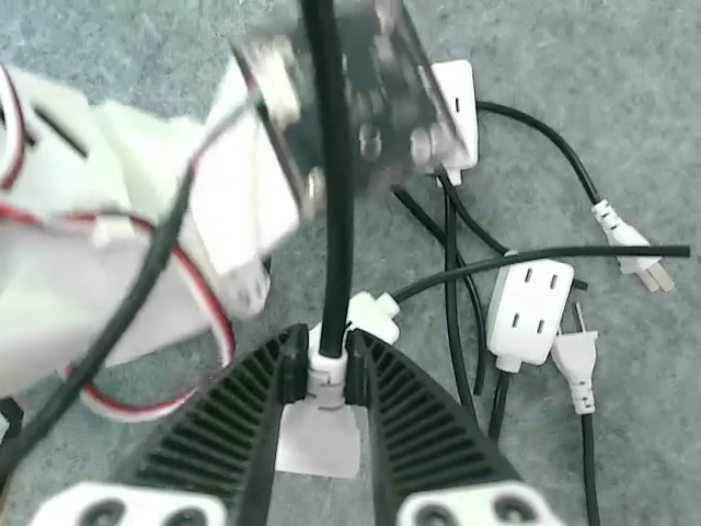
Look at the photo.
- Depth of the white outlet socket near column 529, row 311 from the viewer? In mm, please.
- 231 mm.
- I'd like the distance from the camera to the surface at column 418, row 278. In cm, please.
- 25.0 cm.
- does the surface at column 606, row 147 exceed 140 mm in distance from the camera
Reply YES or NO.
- YES.
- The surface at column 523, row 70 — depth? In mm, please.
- 263 mm.
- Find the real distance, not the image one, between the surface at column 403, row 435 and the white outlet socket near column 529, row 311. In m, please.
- 0.155 m.
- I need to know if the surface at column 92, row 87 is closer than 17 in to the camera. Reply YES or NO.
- YES.
